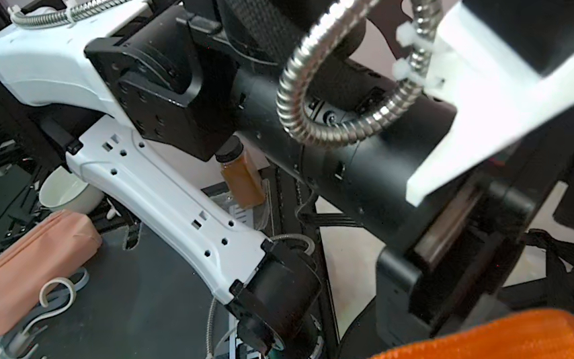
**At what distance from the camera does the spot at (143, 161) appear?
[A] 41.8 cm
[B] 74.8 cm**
A

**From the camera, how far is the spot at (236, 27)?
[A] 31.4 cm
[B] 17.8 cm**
B

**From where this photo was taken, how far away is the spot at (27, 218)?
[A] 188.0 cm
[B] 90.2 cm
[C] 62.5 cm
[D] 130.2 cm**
B

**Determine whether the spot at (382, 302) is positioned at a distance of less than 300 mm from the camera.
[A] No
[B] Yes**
B

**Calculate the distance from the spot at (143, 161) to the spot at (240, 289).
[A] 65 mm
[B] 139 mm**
B

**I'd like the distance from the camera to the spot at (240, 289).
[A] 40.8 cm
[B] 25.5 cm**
A

